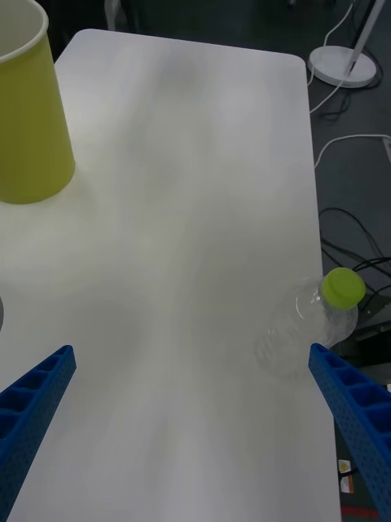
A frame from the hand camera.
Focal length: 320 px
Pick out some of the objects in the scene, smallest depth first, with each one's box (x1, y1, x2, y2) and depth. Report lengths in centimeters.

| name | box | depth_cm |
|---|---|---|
| clear plastic bottle | [256, 268, 366, 377] | 26.5 |
| yellow-green bucket | [0, 0, 75, 204] | 47.1 |
| black cable | [353, 257, 391, 272] | 137.9 |
| black cable | [321, 236, 391, 277] | 139.0 |
| black cable | [319, 207, 386, 258] | 145.7 |
| black cable | [317, 0, 384, 123] | 191.5 |
| white lamp stand | [308, 0, 385, 88] | 212.0 |

